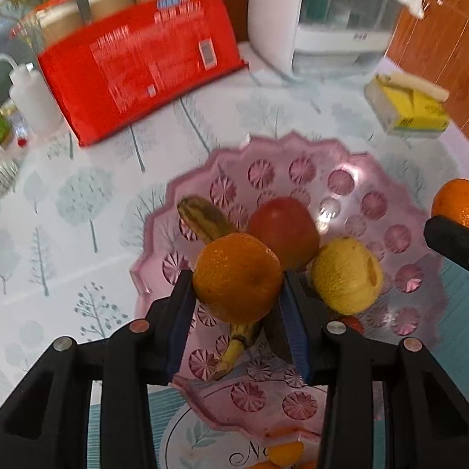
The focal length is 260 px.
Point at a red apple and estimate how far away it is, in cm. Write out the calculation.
Pixel: (284, 232)
Edges: (262, 204), (313, 257)
Span in the image = sqrt((313 - 262)^2 + (257 - 204)^2) = 74 px
True span: about 6.4 cm
Distance from the camera = focal length * true span / span in the image = 260 * 6.4 / 74 = 22.5 cm
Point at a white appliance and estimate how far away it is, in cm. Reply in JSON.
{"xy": [316, 8], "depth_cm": 26.6}
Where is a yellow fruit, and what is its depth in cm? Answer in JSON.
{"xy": [348, 277], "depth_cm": 18.6}
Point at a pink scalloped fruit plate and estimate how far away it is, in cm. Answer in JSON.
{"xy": [320, 162], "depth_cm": 25.6}
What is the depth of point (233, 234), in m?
0.118
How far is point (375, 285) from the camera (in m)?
0.193
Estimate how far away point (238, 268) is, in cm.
10.2
